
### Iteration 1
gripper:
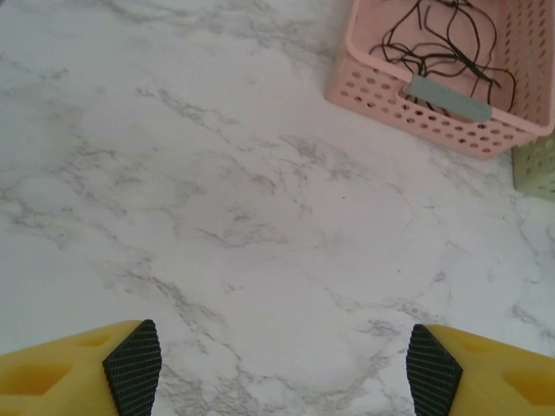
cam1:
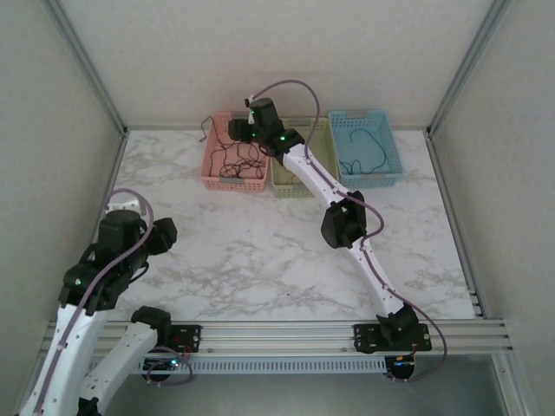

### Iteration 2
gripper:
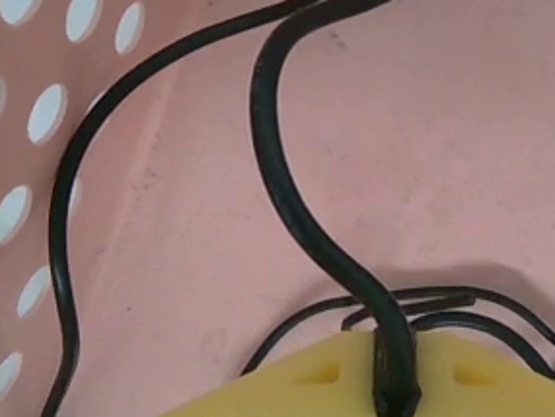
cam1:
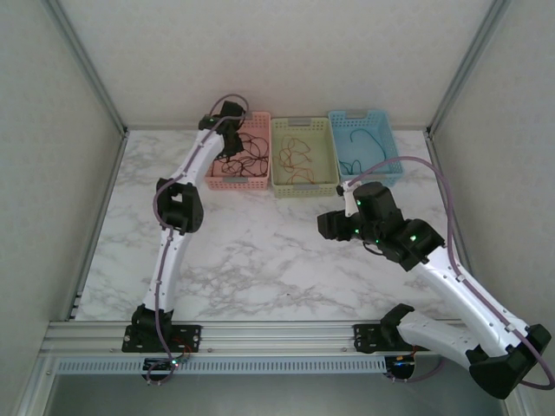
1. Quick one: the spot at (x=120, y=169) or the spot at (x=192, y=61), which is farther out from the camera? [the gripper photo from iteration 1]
the spot at (x=192, y=61)
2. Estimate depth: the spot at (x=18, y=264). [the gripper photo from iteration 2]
12.1 cm
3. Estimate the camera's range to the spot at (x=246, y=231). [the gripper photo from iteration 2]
14.0 cm
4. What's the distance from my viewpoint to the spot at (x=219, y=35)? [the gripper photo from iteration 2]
13.2 cm
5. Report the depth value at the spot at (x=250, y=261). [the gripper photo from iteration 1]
34.0 cm
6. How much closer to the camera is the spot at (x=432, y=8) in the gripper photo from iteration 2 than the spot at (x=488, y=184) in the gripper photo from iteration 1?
29.6 cm
